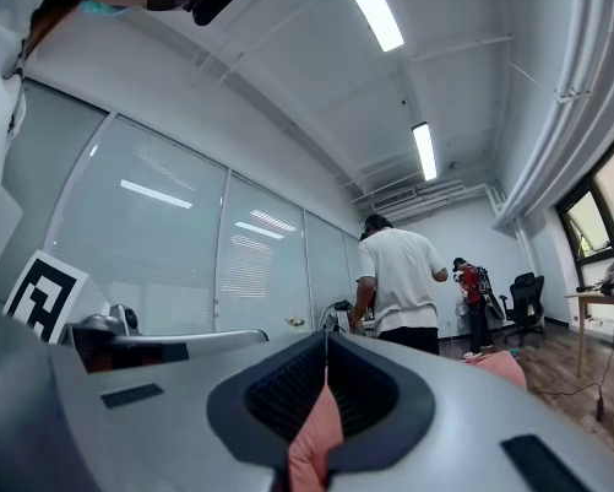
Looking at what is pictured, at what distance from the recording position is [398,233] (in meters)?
1.098

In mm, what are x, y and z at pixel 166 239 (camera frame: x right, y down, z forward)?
(-965, -40, 1127)

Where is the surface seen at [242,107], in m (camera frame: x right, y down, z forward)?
(-0.849, -1.715, 1.963)

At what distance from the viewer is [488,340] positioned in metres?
1.754

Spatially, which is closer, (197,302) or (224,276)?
(197,302)

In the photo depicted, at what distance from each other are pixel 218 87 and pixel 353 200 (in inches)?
110.58

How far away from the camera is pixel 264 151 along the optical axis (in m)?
2.125

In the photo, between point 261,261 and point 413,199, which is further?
point 413,199

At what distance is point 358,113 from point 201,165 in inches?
78.97

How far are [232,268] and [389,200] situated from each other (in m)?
3.162

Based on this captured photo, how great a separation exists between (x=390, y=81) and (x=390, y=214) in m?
2.383

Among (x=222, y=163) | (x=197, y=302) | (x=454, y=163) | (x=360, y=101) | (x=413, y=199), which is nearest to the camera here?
(x=197, y=302)

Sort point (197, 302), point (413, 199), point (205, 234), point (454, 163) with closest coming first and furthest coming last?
point (197, 302) → point (205, 234) → point (454, 163) → point (413, 199)

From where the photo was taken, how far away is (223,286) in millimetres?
1353

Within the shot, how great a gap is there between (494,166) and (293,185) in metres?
3.553

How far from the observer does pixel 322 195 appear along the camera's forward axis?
2.940m

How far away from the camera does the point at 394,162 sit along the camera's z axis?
2.836 metres

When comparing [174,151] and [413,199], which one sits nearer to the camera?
[174,151]

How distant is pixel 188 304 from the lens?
112.8 centimetres

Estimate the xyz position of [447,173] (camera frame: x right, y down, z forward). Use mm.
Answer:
(2588, -1363, 2730)

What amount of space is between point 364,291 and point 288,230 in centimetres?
131.0

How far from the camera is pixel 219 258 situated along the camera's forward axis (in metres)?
1.399

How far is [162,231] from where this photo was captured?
111.9 centimetres
